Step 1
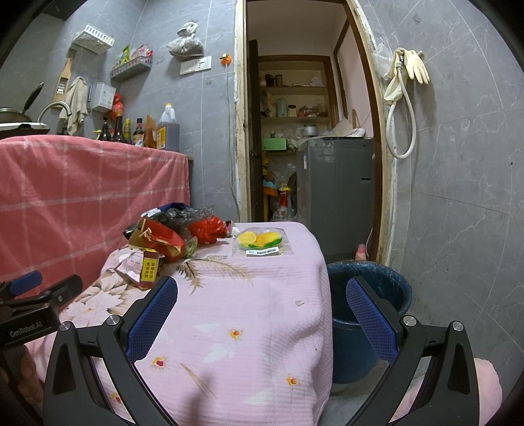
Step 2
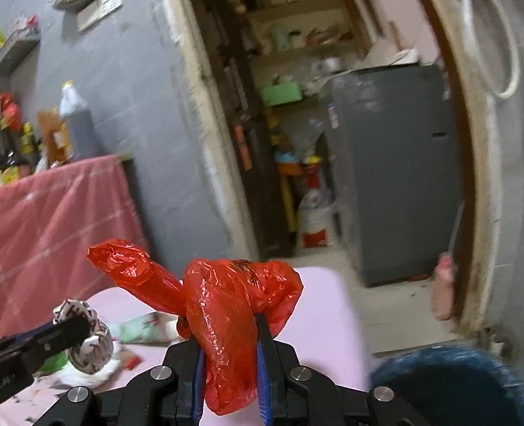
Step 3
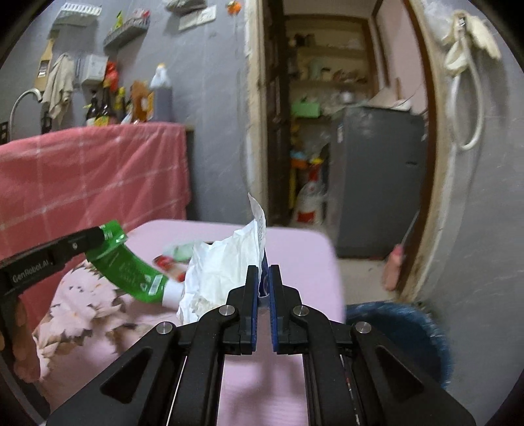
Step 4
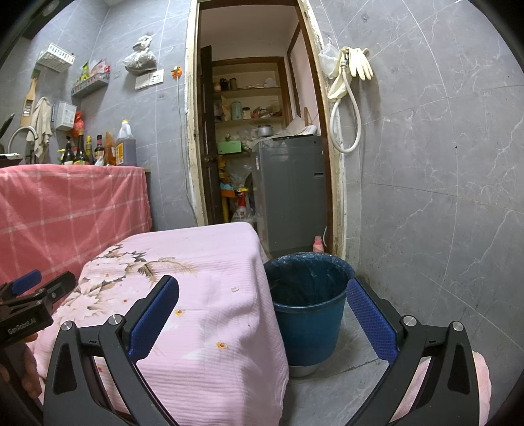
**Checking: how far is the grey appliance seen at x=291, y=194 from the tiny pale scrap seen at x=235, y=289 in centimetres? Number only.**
109.7

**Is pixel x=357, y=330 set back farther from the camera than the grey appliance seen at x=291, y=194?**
no

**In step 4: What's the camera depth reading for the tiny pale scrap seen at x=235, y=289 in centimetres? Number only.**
30.5

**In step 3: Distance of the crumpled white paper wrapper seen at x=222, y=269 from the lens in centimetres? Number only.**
14.6

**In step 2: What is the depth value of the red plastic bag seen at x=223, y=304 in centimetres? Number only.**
9.8

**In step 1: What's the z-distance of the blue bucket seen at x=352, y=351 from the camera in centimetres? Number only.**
32.5

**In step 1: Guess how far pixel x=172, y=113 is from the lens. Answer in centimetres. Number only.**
72.1

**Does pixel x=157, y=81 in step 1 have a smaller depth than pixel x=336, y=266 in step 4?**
no

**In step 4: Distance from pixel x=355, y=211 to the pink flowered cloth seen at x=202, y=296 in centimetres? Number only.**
94.0

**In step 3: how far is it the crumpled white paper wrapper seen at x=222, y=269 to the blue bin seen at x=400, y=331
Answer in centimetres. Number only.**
39.7

